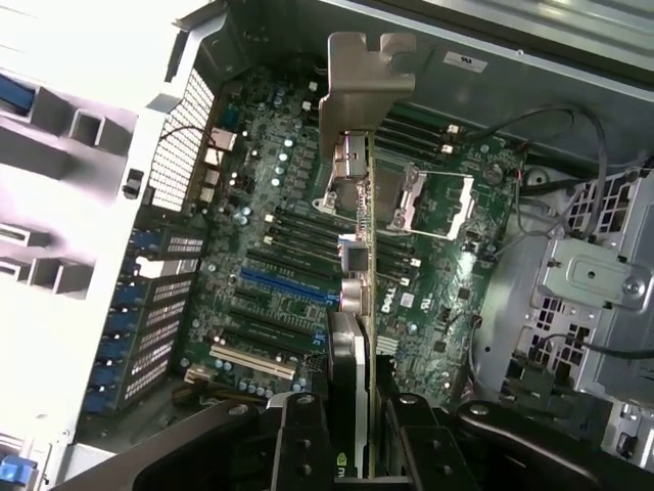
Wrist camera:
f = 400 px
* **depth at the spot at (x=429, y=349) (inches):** 16
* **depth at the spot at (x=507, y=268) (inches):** 16
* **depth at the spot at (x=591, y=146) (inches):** 15
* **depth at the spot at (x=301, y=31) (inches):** 13
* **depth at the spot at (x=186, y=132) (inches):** 13
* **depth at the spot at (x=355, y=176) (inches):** 5
